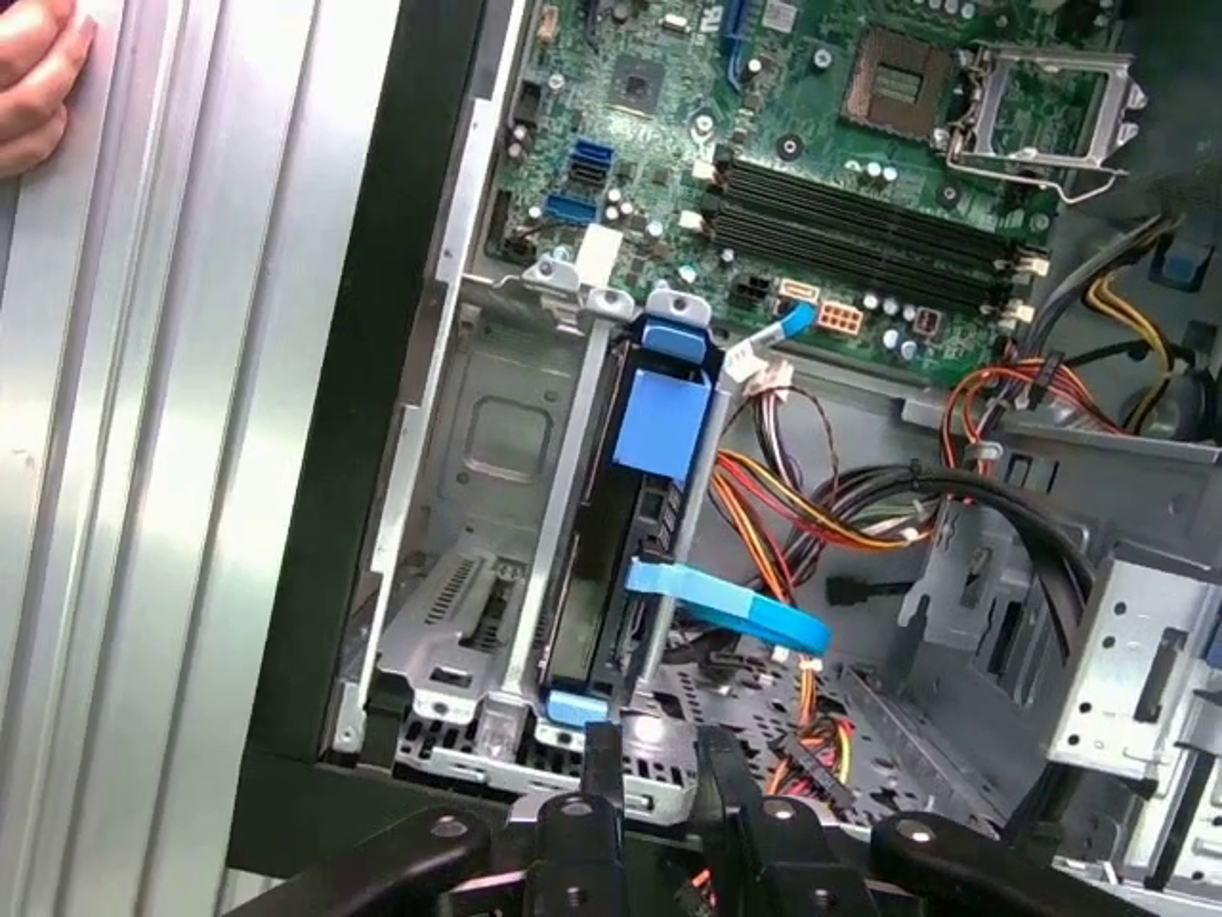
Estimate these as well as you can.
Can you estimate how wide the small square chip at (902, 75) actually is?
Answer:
40 millimetres
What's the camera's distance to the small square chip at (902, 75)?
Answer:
326 millimetres
